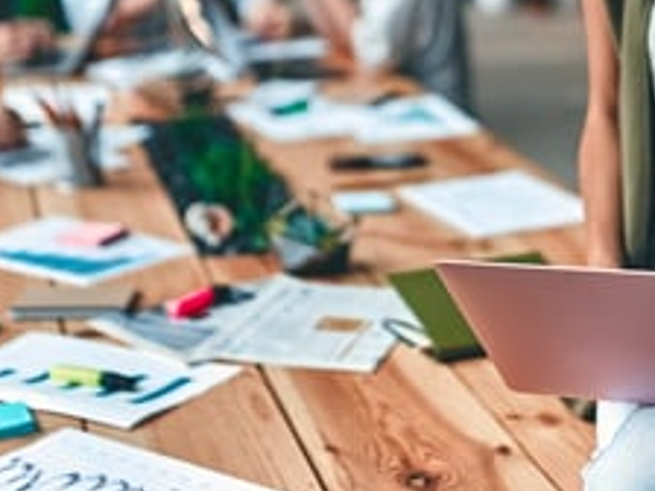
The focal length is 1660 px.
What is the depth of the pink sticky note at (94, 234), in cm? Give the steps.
Opposite edges: (60, 232), (129, 234)
Actual size across the view ≈ 10.8 cm
Size in pixels = √((129 - 60)² + (234 - 232)²) = 69 px
Distance from the camera = focal length × actual size / size in pixels = 1660 × 10.8 / 69 = 259.8 cm
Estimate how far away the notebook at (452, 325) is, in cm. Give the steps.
Opposite edges: (389, 284), (545, 260)
Actual size across the view ≈ 20.3 cm
Size in pixels = √((545 - 389)² + (284 - 260)²) = 158 px
Distance from the camera = focal length × actual size / size in pixels = 1660 × 20.3 / 158 = 213.3 cm
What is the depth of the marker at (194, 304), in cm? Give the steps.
Opposite edges: (166, 313), (217, 291)
Actual size across the view ≈ 7.4 cm
Size in pixels = √((217 - 166)² + (313 - 291)²) = 56 px
Distance from the camera = focal length × actual size / size in pixels = 1660 × 7.4 / 56 = 219.4 cm
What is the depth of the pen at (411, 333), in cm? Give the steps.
Opposite edges: (382, 321), (434, 344)
Actual size across the view ≈ 7.2 cm
Size in pixels = √((434 - 382)² + (344 - 321)²) = 57 px
Distance from the camera = focal length × actual size / size in pixels = 1660 × 7.2 / 57 = 209.7 cm
